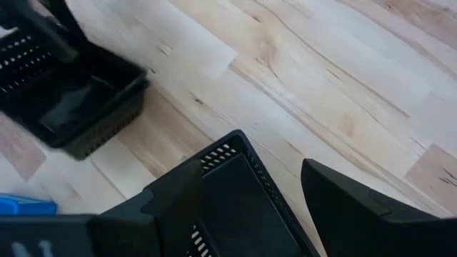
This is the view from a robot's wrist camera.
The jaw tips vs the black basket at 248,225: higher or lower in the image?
higher
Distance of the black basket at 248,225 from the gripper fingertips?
roughly 162 mm
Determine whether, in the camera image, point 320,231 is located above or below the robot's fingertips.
below
